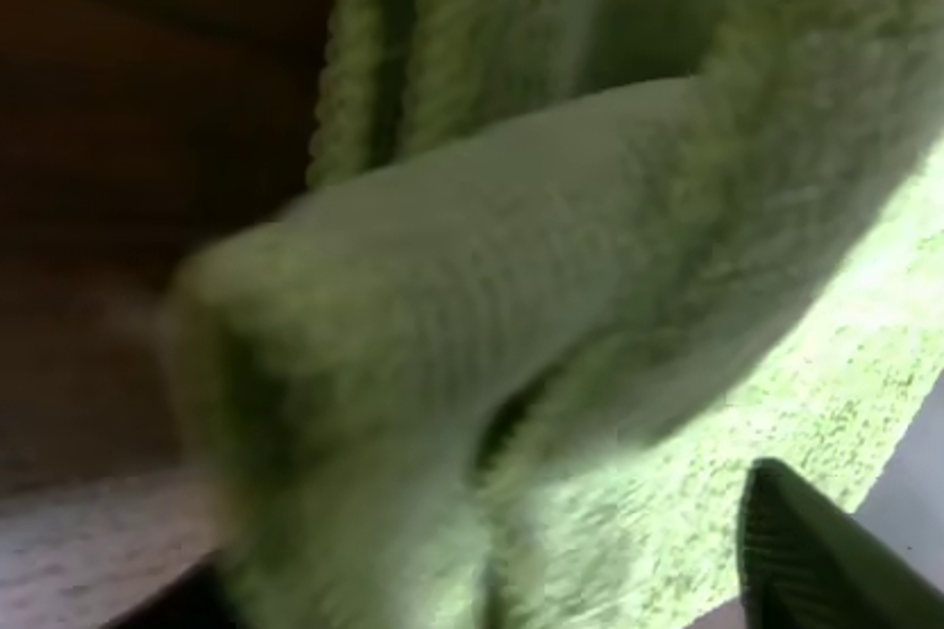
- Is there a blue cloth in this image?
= nope
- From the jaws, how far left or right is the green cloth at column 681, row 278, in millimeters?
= right by 16
